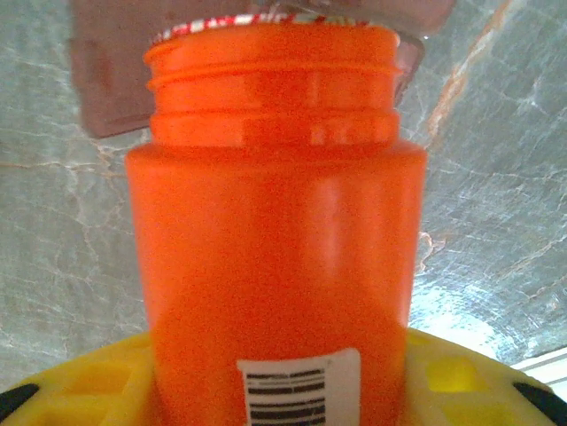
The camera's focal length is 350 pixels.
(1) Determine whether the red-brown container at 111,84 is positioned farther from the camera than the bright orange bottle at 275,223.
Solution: yep
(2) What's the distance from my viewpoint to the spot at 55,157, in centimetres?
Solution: 13.1 centimetres
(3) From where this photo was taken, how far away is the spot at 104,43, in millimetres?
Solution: 103 millimetres
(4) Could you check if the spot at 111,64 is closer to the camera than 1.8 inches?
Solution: nope
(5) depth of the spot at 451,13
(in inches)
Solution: 3.7 inches
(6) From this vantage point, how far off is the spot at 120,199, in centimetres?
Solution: 14.2 centimetres
